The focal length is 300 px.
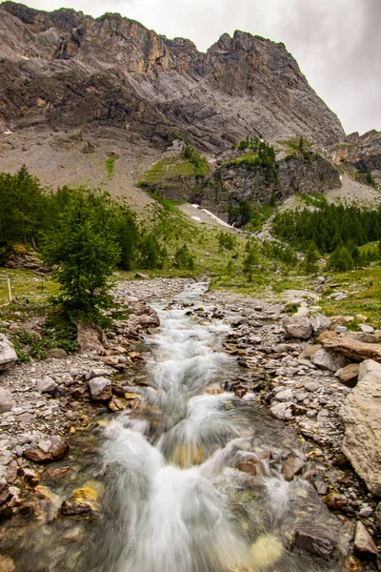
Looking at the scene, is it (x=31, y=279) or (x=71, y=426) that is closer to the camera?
(x=71, y=426)

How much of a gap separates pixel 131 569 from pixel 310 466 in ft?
16.5

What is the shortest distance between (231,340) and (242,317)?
19.0 ft

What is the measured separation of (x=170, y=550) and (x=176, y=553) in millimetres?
176

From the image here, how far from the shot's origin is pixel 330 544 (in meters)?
6.24

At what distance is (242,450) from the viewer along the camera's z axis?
9.40 m

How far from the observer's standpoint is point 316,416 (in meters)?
10.0

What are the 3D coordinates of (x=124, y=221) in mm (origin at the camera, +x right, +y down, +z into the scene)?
(-12903, -12532, 58375)

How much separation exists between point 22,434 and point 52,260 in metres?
9.18

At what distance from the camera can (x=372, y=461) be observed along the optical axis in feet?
23.3

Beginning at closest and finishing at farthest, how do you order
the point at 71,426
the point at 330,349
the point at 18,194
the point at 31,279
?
the point at 71,426 < the point at 330,349 < the point at 31,279 < the point at 18,194

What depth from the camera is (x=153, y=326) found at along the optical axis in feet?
69.7

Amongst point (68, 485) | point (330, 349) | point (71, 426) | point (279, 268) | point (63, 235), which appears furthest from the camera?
point (279, 268)

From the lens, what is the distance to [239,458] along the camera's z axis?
909cm

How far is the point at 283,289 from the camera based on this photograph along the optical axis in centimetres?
3888

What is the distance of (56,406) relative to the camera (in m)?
10.3

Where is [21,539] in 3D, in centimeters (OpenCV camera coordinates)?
(-365, 546, 647)

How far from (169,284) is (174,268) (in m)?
18.4

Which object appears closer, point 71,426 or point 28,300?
point 71,426

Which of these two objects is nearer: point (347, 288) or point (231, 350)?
point (231, 350)

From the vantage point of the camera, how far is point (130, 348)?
1688cm

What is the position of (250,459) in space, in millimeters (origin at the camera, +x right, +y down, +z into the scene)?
(1775, 5101, 8789)

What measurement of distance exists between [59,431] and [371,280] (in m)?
31.9
